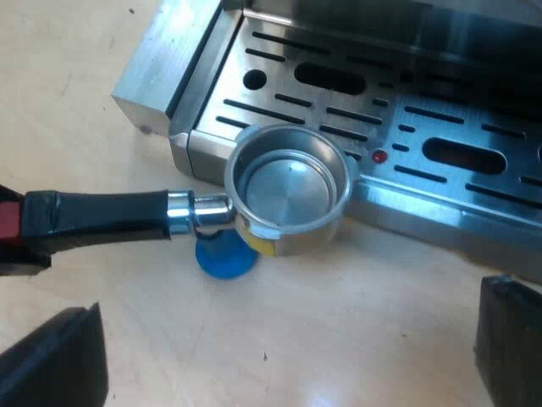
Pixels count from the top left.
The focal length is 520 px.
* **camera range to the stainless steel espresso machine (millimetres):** 372
